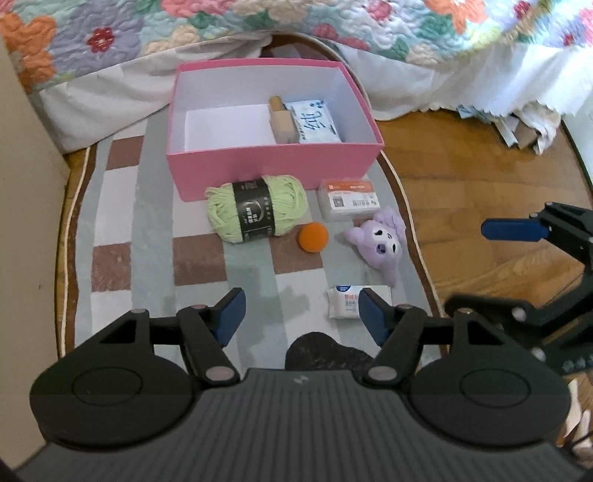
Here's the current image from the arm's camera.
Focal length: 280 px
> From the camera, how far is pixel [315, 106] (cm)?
Roughly 47.5cm
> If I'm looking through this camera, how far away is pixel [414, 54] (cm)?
Roughly 38.7cm
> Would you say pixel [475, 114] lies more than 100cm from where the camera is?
No
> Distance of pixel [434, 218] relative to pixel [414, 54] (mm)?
Roughly 305mm
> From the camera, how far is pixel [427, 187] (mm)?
Roughly 496mm
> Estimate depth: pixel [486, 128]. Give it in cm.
Roughly 66.7cm
